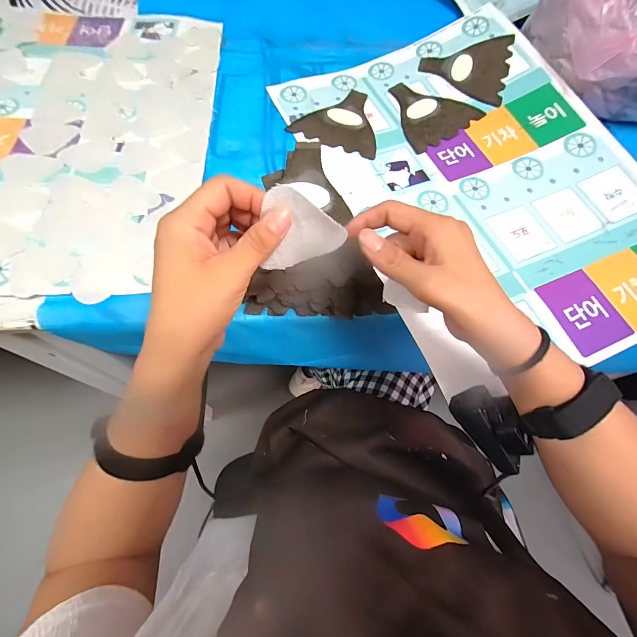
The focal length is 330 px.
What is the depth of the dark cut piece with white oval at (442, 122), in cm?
47.9
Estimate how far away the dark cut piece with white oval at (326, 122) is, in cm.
46.6
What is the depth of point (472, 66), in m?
0.50
